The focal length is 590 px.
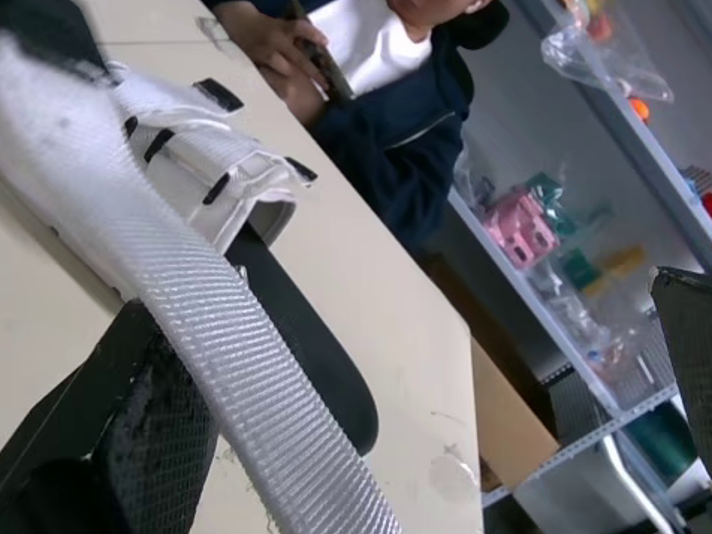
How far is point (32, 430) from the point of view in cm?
6.4

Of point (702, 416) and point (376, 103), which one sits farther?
point (376, 103)

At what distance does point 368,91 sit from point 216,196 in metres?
0.764

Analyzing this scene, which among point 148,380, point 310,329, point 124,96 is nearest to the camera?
point 148,380

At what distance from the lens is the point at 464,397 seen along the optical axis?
0.534 m

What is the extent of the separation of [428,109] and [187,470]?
3.222 ft

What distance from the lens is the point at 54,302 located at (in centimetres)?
22.9

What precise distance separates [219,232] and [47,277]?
0.066m

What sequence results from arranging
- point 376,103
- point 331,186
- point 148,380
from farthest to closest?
point 376,103, point 331,186, point 148,380

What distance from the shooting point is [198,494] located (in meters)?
0.082

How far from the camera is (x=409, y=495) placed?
1.187ft

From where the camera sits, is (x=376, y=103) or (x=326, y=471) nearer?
(x=326, y=471)

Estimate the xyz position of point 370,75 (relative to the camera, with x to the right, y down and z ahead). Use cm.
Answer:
(2.4, -31.9, 96.7)

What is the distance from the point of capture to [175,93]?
0.267 metres

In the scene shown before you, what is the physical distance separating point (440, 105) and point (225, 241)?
0.848m

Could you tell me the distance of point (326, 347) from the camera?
321 millimetres

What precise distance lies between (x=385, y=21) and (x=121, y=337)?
3.283 feet

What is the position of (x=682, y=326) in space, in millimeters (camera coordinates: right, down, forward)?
(52, 10, 90)

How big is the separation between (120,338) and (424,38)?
105.2 cm

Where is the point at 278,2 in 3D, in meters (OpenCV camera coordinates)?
(-0.120, -0.413, 0.906)

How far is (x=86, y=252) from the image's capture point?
243 millimetres

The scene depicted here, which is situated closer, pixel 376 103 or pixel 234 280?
pixel 234 280

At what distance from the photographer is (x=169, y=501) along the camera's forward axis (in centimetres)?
7.3
